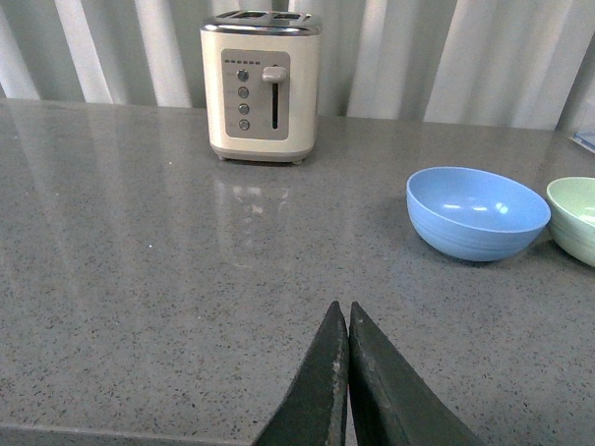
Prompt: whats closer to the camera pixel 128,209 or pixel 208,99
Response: pixel 128,209

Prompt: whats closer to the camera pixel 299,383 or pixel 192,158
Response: pixel 299,383

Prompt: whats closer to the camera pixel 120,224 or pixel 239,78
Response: pixel 120,224

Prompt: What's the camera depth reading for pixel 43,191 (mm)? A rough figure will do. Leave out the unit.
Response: 483

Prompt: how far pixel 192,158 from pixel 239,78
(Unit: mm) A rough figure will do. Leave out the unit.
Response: 151

